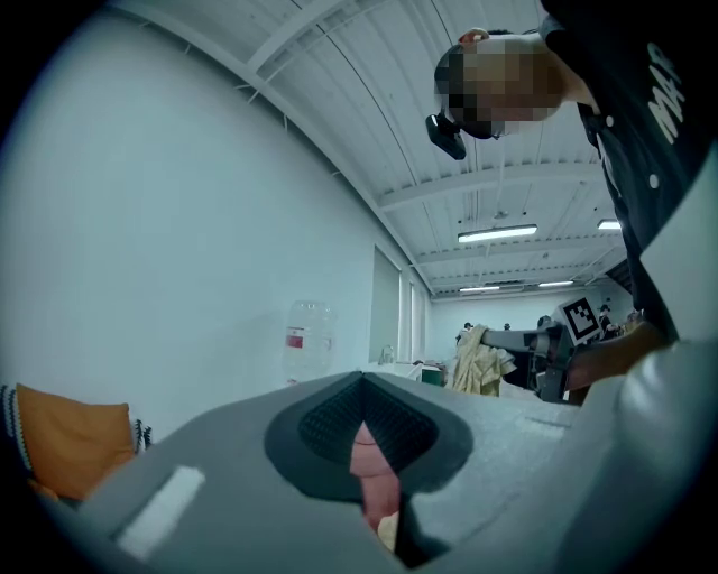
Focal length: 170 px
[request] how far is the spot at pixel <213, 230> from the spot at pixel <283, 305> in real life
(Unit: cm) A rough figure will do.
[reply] 57
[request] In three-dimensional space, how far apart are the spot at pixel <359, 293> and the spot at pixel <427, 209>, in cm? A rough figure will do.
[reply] 156
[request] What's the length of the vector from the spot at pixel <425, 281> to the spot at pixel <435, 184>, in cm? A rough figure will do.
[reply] 289
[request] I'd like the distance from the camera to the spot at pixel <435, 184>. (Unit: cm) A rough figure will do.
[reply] 164
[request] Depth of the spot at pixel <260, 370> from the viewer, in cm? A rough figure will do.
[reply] 81
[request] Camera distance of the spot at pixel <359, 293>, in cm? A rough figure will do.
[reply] 177
